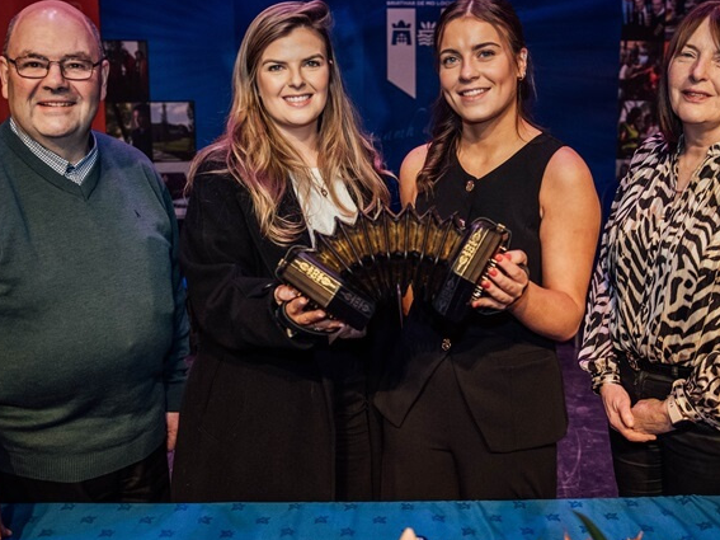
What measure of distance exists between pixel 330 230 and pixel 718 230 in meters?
0.97

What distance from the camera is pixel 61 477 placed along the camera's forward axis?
2065mm

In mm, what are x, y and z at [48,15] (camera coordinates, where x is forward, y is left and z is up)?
(2048, 762, 622)

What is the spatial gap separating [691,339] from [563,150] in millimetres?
574

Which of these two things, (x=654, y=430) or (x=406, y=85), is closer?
(x=654, y=430)

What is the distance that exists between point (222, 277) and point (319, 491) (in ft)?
1.89

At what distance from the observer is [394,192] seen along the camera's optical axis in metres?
2.45

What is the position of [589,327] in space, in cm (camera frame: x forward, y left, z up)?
(241, -66, -16)

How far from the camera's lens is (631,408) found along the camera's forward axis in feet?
7.21

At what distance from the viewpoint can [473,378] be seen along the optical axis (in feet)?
6.86

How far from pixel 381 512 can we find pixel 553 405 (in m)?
0.57

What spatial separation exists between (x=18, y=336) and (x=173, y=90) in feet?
17.2

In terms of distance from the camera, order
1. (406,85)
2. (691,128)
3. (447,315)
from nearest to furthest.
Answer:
(447,315) < (691,128) < (406,85)

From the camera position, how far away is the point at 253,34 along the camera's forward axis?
2.14 m

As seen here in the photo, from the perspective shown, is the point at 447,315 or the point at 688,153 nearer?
the point at 447,315

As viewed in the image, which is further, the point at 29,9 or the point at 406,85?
the point at 406,85

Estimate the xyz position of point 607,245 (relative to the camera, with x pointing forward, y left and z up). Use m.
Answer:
(2.40, -0.71, 0.07)

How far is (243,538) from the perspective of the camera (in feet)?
5.60

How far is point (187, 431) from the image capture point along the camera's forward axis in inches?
83.7

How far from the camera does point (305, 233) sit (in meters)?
2.13

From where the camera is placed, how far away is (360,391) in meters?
2.18

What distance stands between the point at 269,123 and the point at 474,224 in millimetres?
690

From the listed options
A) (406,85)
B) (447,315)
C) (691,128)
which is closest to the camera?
(447,315)
